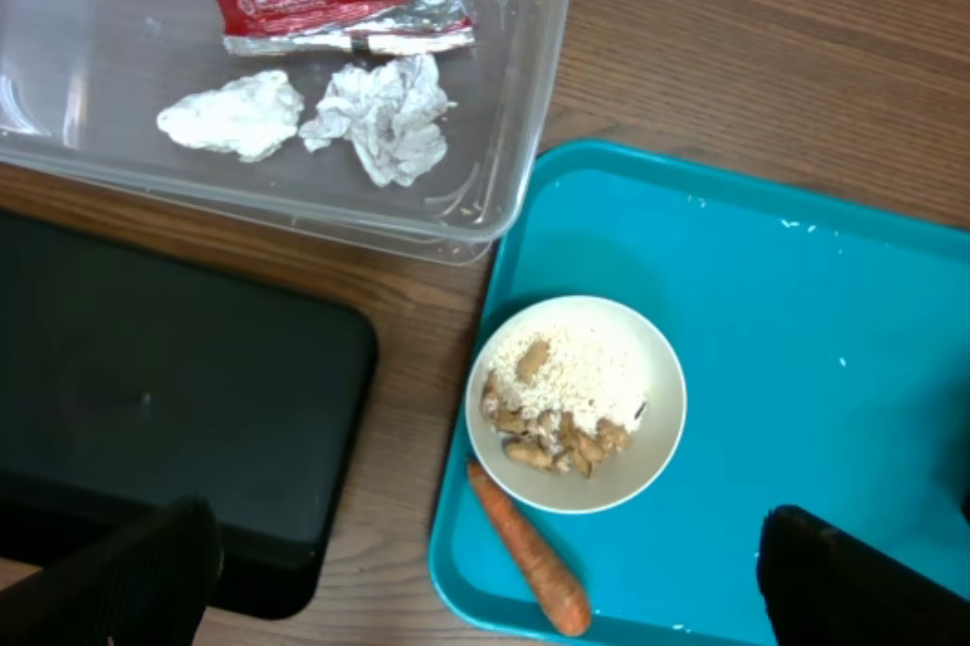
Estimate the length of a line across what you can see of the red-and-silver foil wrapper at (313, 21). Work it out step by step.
True size ≈ 12.3 cm
Edges: (226, 21), (472, 21)
Size in pixels = 472 - 226 = 246 px
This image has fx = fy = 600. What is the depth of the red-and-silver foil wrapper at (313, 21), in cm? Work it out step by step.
Depth = focal length * true size / size in pixels = 600 * 12.3 / 246 = 30.0 cm
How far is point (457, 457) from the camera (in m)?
0.362
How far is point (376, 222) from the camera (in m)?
0.282
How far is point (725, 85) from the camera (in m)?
0.355
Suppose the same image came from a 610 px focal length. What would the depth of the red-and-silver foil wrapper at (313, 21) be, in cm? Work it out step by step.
Depth = focal length * true size / size in pixels = 610 * 12.3 / 246 = 30.5 cm
